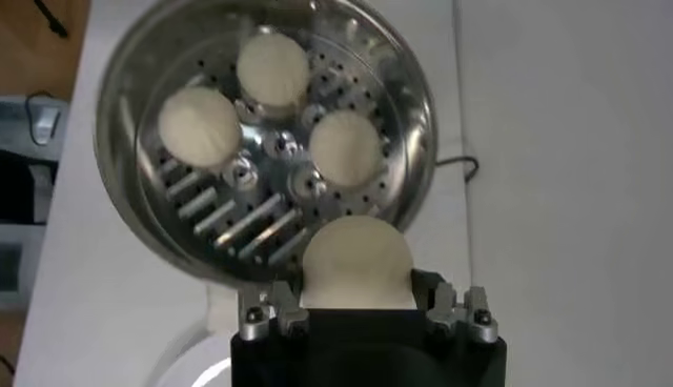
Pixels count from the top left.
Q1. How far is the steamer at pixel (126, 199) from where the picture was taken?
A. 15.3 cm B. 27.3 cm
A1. B

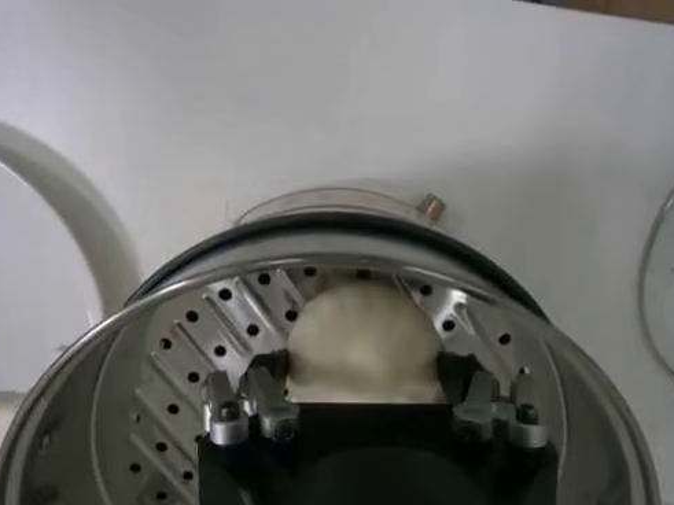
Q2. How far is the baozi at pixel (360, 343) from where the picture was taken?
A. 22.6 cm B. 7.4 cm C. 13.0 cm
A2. A

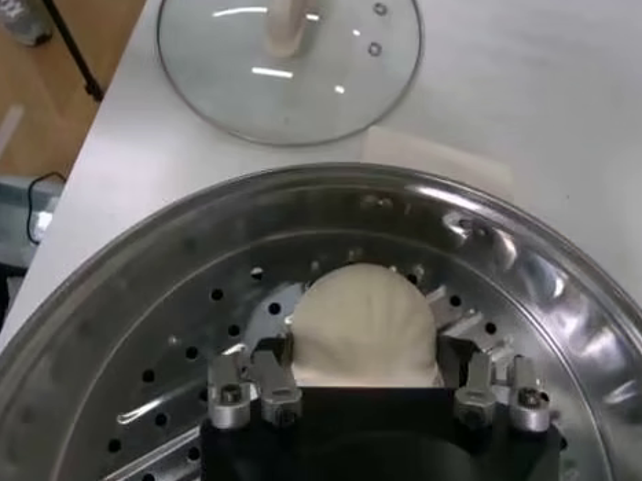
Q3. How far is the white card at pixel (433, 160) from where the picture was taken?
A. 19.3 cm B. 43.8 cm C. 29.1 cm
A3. B

